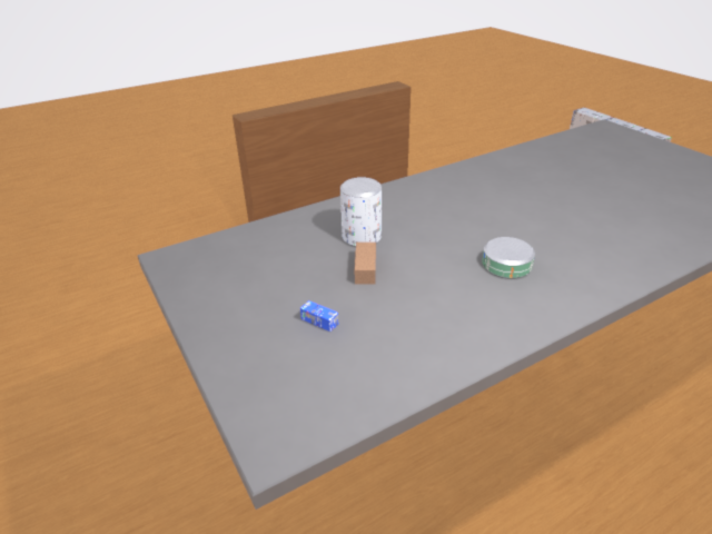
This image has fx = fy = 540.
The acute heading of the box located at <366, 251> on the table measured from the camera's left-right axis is 88°.
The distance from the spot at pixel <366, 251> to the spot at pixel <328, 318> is 7.1in.
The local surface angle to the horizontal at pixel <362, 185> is 0°.
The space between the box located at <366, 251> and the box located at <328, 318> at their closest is 3.9in.
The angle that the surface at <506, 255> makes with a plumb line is 89°.
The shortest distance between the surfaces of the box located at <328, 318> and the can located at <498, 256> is 11.2in.
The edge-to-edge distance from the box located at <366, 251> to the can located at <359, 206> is 1.0in.
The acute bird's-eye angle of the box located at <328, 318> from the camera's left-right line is 33°.
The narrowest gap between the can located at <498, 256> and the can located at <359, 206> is 7.6in.
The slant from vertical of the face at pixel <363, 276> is 1°.
